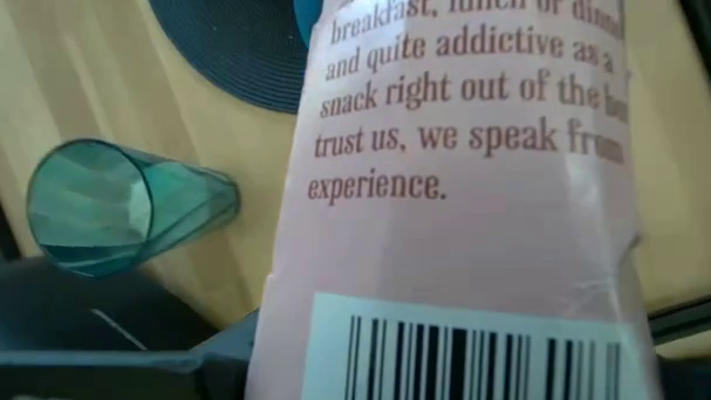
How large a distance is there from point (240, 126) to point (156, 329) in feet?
0.691

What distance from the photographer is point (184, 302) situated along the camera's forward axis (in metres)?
0.407

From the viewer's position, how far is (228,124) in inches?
15.56

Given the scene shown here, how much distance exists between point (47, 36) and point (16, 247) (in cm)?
23.7

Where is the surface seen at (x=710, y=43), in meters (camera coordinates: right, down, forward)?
(0.318, -0.140, 0.337)

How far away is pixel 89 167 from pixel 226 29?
0.201 metres

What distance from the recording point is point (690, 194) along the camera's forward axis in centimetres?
34.4

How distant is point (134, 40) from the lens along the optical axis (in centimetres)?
40.4

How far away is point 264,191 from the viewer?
394 mm

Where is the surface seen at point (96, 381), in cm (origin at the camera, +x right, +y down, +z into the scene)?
(-2.5, 1.7, 3.6)

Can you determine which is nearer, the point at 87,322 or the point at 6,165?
the point at 87,322

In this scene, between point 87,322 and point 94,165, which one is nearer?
point 94,165

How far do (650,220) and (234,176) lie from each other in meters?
0.408

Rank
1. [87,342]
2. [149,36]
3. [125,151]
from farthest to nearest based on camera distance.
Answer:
[149,36] > [87,342] > [125,151]

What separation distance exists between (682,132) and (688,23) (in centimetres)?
9.7

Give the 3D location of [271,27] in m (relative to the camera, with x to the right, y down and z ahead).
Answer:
(-0.084, -0.173, 0.382)

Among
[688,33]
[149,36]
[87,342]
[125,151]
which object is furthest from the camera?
[149,36]

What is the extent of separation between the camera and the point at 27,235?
0.428m

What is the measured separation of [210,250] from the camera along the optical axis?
0.405 metres

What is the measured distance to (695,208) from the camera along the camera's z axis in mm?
344

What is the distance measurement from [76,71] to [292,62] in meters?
0.242

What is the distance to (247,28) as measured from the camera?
38.5 centimetres

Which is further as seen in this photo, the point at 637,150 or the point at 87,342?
the point at 637,150
